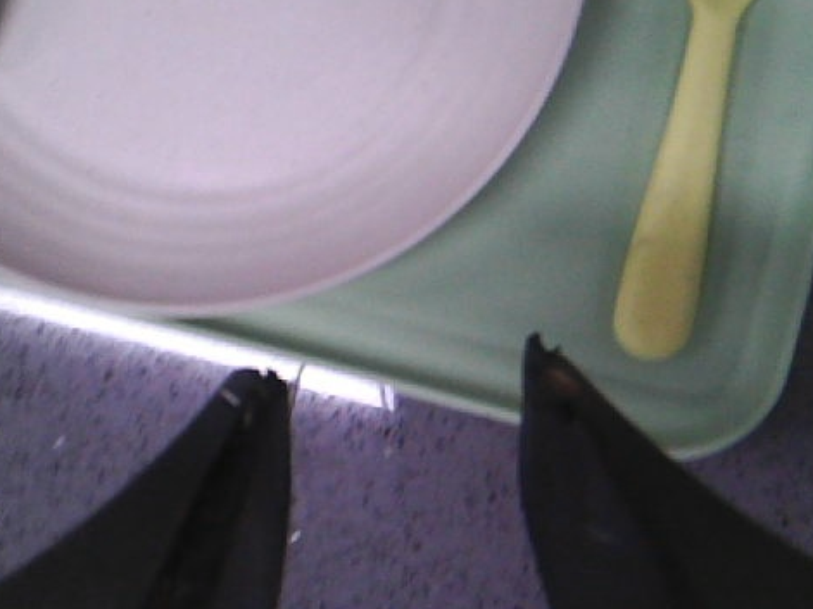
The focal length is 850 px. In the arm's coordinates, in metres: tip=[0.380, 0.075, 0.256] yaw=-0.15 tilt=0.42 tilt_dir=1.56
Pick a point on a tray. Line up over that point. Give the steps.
Tray: at (437, 321)
Spot straight below the gripper: (432, 326)
Error right in the picture ≈ 0.001 m
Error up in the picture ≈ 0.001 m
Picture right, in the arm's axes = (cos(yaw), sin(yaw)) = (cos(-0.15), sin(-0.15)) = (0.989, -0.149)
Picture up, in the arm's axes = (-sin(yaw), cos(yaw)) = (0.149, 0.989)
Move = error right × picture right + error up × picture up = 0.001 × (0.989, -0.149) + 0.001 × (0.149, 0.989) = (0.001, 0.001) m
Target = tip + move = (0.380, 0.075) + (0.001, 0.001) = (0.381, 0.076) m
Length of the move = √(0.001² + 0.001²) = 0.001 m
Lined up already (within 0.02 m)? 0.001 < 0.02, so yes
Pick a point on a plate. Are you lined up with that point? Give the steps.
Plate: at (283, 28)
Spot straight below the gripper: (432, 326)
Error right in the picture ≈ -0.042 m
Error up in the picture ≈ 0.092 m
Picture right, in the arm's axes = (cos(yaw), sin(yaw)) = (cos(-0.15), sin(-0.15)) = (0.989, -0.149)
Picture up, in the arm's axes = (-sin(yaw), cos(yaw)) = (0.149, 0.989)
Move = error right × picture right + error up × picture up = -0.042 × (0.989, -0.149) + 0.092 × (0.149, 0.989) = (-0.028, 0.097) m
Target = tip + move = (0.380, 0.075) + (-0.028, 0.097) = (0.352, 0.172) m
Length of the move = √((-0.028)² + 0.097²) = 0.101 m
Lined up (within 0.02 m)? 0.101 ≥ 0.02, so no
